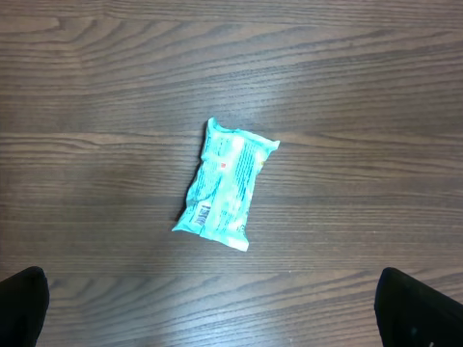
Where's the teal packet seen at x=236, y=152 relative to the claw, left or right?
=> right
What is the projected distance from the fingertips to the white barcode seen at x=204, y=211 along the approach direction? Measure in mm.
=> about 208 millimetres
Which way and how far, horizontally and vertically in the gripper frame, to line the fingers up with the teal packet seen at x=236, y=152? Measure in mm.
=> 32 millimetres right, then 51 millimetres down
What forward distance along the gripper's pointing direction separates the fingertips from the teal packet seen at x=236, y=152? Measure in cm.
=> about 23.2 centimetres
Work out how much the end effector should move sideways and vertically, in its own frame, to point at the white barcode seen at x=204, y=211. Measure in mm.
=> 2 millimetres left, then 108 millimetres down
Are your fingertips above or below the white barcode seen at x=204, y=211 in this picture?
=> below
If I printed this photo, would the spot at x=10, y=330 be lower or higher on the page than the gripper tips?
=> lower
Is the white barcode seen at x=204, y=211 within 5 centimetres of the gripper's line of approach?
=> no
